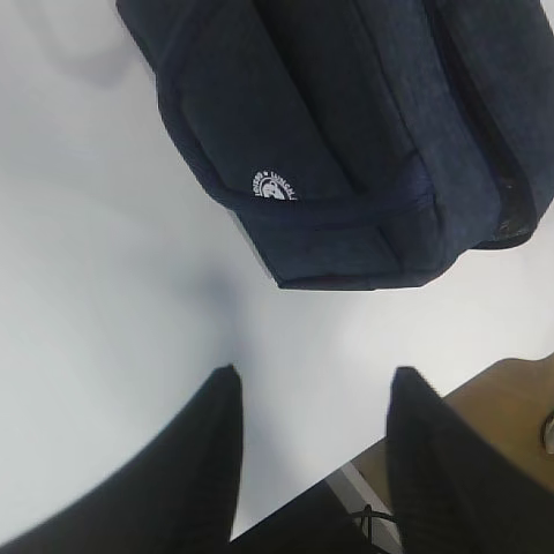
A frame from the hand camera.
What planar nudge makes the fingers point straight at the white logo (inches)? Move the gripper 0.9 inches to the left and 0.2 inches up.
Across and up/down, how far is the bag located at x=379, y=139 from where the TCP is pointing (inches)? Move the gripper 1.1 inches to the right and 1.4 inches up.
How far ahead, along the approach direction, is the bag from the gripper fingers (inches)? 6.0 inches more.
how much further does the gripper need to advance to be level with the white logo
In inches, please. Something like 7.5 inches.
